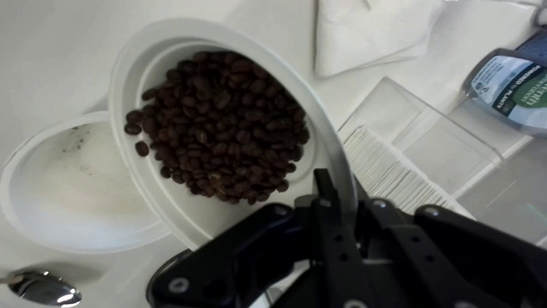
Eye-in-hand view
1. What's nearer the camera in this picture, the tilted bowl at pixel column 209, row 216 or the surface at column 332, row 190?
surface at column 332, row 190
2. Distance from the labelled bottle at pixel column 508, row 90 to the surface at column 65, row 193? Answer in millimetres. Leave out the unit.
516
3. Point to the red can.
not in this picture
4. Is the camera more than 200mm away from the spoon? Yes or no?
yes
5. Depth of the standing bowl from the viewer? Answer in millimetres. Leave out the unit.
316
